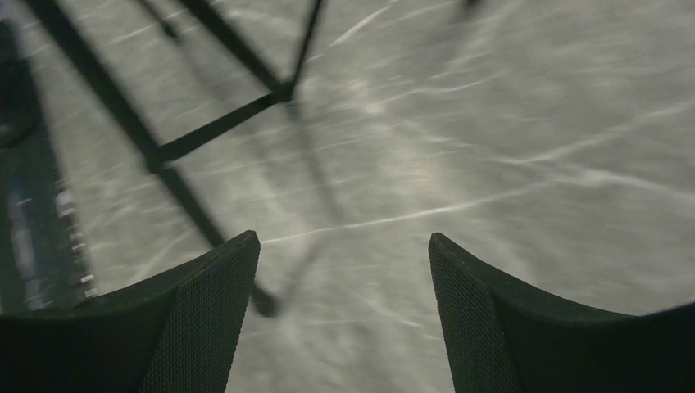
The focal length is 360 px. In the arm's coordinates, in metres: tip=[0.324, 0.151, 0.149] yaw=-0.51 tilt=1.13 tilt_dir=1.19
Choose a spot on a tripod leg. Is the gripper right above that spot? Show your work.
Tripod leg: pixel (59, 26)
Going straight down, the gripper lands at: (394, 259)
Error right in the picture ≈ -0.099 m
Error up in the picture ≈ 0.080 m
Picture right, in the arm's axes = (cos(yaw), sin(yaw)) = (cos(-0.51), sin(-0.51)) = (0.873, -0.488)
Picture up, in the arm's axes = (-sin(yaw), cos(yaw)) = (0.488, 0.873)
Move = error right * picture right + error up * picture up = -0.099 * (0.873, -0.488) + 0.080 * (0.488, 0.873) = (-0.047, 0.118) m
Target = tip + move = (0.324, 0.151) + (-0.047, 0.118) = (0.277, 0.269) m
Length of the move = sqrt((-0.047)^2 + 0.118^2) = 0.127 m
Lined up (within 0.02 m)? 0.127 >= 0.02, so no
